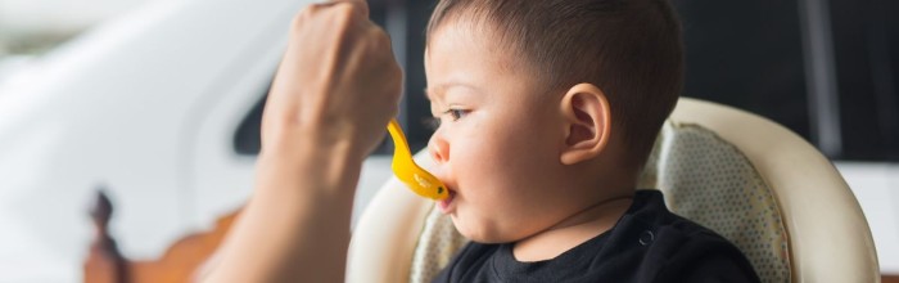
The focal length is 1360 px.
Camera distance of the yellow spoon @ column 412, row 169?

About 0.785 meters

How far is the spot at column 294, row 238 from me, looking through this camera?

About 0.580 meters

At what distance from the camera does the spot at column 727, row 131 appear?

About 0.832 meters

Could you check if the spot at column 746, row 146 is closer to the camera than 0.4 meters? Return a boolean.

False

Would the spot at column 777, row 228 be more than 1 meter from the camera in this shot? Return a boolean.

False

